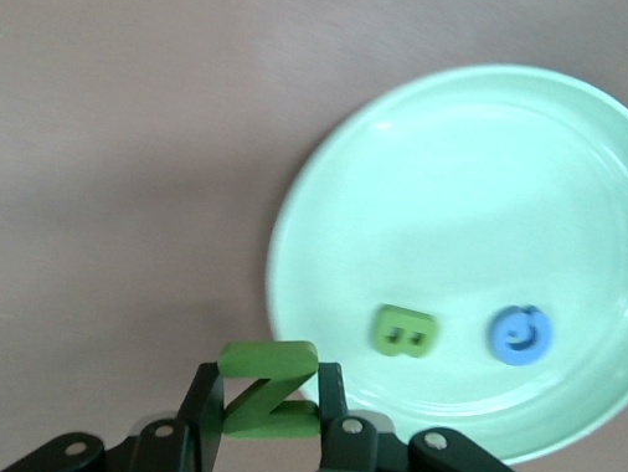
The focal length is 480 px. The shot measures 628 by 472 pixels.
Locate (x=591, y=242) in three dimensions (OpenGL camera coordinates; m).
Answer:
(0.141, -0.003, -0.247)

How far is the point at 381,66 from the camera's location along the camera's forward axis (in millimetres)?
224

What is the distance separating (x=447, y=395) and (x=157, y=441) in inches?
7.49

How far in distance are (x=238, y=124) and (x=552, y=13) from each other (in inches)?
6.16

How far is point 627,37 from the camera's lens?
8.89 inches

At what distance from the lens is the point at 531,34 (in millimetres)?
223

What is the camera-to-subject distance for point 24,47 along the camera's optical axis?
213 mm

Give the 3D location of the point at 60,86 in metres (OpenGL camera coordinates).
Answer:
(-0.119, 0.070, -0.218)

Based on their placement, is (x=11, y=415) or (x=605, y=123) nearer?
(x=605, y=123)

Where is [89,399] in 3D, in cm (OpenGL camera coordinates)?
(-12.2, -8.9, -26.0)

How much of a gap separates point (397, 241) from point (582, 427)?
0.133 meters

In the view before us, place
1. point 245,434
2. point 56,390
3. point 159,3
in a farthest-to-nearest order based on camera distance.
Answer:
1. point 56,390
2. point 159,3
3. point 245,434

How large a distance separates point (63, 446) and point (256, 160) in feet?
0.501

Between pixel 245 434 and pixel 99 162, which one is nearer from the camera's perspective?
pixel 245 434

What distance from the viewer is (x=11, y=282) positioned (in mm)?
241

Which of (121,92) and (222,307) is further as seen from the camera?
(222,307)

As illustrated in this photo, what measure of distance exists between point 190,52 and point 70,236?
109 millimetres

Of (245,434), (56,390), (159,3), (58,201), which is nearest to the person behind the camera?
(245,434)

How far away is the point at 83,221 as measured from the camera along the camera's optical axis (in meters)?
0.235

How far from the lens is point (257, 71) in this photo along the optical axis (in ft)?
0.727

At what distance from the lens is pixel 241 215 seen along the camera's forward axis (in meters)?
0.238

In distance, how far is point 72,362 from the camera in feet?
0.834

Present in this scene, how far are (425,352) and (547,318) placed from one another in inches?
2.61
